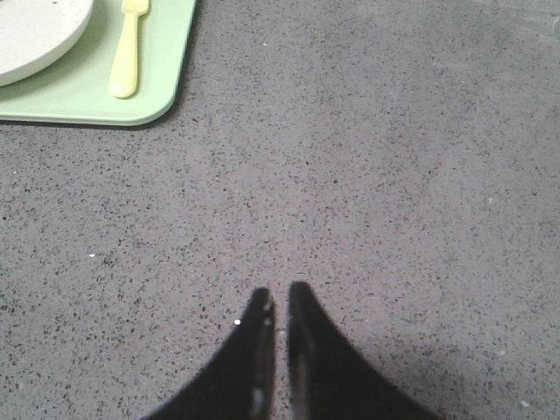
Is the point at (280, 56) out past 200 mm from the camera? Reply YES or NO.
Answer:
YES
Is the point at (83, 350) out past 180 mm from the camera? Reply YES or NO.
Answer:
YES
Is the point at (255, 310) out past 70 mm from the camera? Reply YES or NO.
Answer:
YES
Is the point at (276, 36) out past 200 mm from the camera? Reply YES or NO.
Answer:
YES
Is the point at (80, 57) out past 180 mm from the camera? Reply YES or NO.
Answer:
YES
